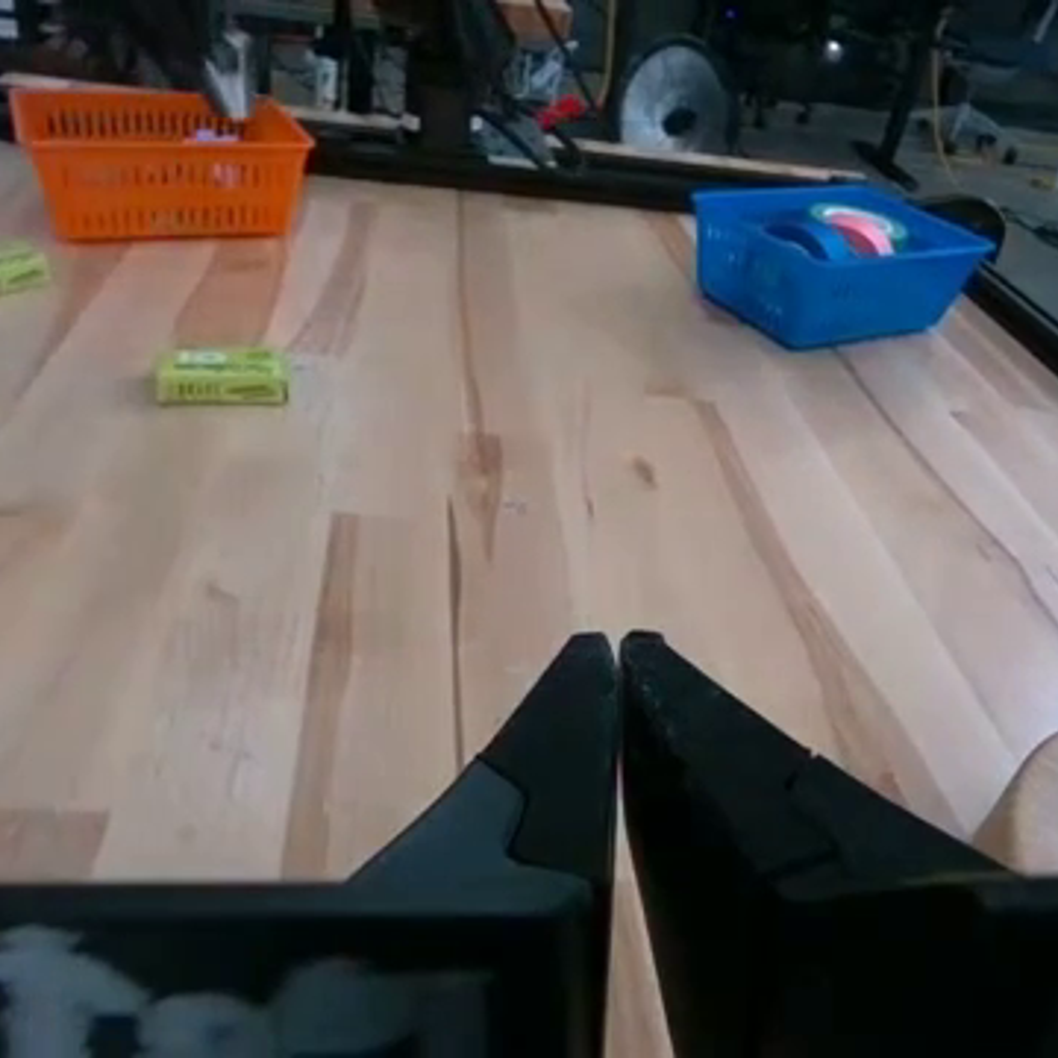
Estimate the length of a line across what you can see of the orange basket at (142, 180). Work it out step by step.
Actual size: about 13.8 cm
Edges: (36, 164), (304, 164)
Size in the image = 304 - 36 = 268 px
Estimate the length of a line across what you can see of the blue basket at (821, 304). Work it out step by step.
Actual size: about 16.1 cm
Edges: (697, 273), (982, 258)
Size in the image = sqrt((982 - 697)^2 + (273 - 258)^2) = 285 px
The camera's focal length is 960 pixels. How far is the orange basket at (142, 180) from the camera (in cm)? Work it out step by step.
Depth = focal length * actual size / size in the image = 960 * 13.8 / 268 = 49.4 cm
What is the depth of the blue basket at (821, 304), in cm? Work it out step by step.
Depth = focal length * actual size / size in the image = 960 * 16.1 / 285 = 54.2 cm
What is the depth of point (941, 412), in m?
0.491
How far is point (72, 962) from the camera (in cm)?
3.6
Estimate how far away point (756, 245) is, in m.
0.523
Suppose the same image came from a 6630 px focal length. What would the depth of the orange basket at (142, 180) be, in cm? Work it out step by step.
Depth = focal length * actual size / size in the image = 6630 * 13.8 / 268 = 341.4 cm
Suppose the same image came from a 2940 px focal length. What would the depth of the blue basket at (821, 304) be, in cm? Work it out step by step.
Depth = focal length * actual size / size in the image = 2940 * 16.1 / 285 = 166.1 cm
